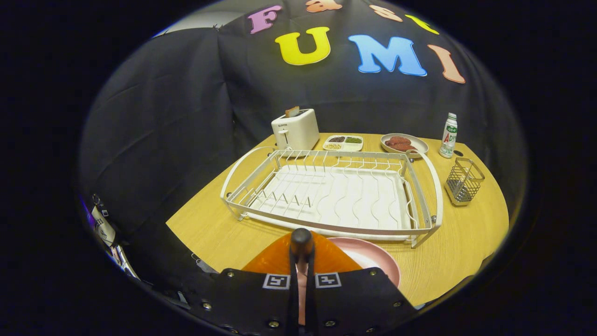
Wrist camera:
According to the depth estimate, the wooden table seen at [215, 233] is 29.1 centimeters from the camera.
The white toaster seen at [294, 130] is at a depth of 49.5 centimeters.
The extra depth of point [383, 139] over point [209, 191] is 9.7 centimeters.
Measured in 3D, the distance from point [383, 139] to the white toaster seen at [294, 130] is 36.8 centimeters.
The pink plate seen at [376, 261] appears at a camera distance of 17.6 centimeters.
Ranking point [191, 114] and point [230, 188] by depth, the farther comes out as point [191, 114].
